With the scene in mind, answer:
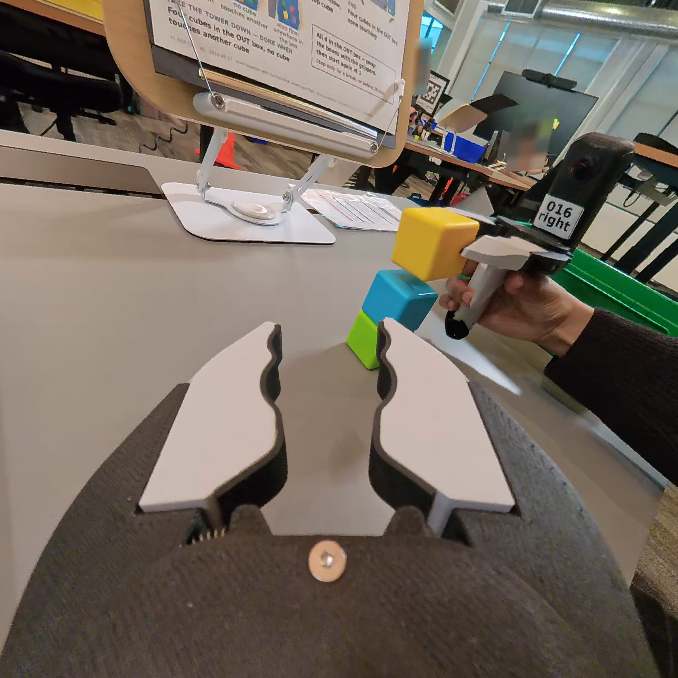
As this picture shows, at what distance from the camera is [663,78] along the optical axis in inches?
190.05

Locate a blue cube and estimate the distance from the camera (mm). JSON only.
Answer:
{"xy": [397, 298], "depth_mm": 253}

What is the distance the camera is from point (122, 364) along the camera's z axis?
0.213 meters

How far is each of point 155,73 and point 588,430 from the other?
1.752 ft

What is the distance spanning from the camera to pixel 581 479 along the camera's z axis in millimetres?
277

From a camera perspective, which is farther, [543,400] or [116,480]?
[543,400]

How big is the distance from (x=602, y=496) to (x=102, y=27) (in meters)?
1.781

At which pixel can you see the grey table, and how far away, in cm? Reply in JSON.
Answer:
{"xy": [81, 319], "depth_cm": 23.0}

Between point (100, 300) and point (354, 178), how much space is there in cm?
312.0

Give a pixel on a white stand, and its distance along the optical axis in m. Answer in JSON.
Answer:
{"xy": [250, 218], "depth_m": 0.447}

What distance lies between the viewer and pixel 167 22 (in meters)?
0.252

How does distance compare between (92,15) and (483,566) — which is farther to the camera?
(92,15)

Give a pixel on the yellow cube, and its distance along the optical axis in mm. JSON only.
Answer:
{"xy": [434, 242], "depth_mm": 216}

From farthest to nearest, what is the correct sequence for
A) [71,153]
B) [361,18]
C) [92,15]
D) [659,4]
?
[659,4], [92,15], [71,153], [361,18]

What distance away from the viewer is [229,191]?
50.7cm

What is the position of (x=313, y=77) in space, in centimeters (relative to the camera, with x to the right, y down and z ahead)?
(-2.7, -27.1, 33.2)

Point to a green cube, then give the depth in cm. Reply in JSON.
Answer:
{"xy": [361, 341], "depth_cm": 29.2}

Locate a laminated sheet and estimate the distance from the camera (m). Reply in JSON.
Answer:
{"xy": [351, 210], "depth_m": 0.655}

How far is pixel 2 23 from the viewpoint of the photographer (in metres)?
1.079

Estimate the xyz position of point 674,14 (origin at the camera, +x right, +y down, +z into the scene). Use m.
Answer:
(4.280, -4.142, 4.218)

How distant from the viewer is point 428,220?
0.216m

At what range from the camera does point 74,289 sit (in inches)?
9.81

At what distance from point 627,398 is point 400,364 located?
33.3 centimetres
